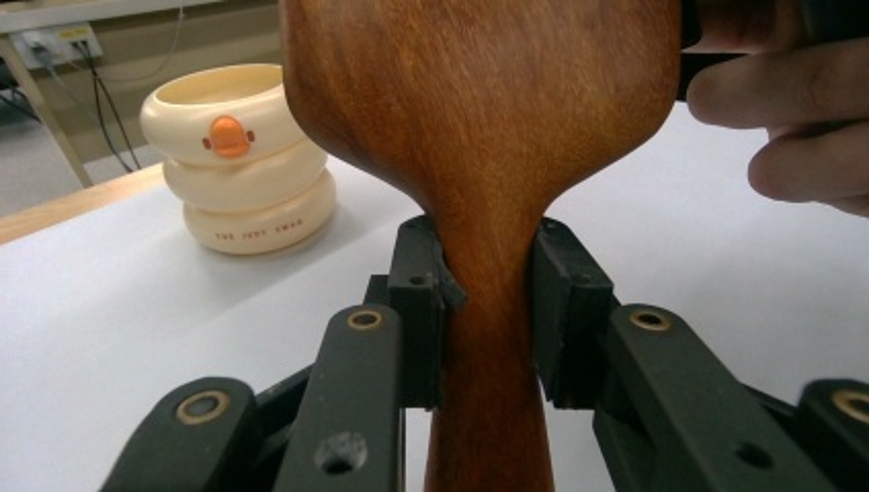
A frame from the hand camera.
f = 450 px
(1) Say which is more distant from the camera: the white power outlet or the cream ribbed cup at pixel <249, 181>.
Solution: white power outlet
